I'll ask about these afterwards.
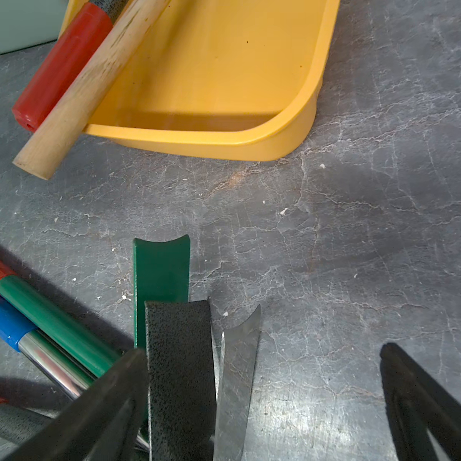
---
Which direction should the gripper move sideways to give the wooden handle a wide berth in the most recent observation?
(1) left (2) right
2
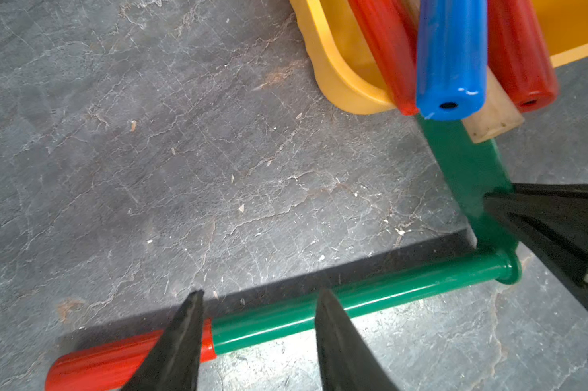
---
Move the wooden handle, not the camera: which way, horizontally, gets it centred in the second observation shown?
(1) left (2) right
1
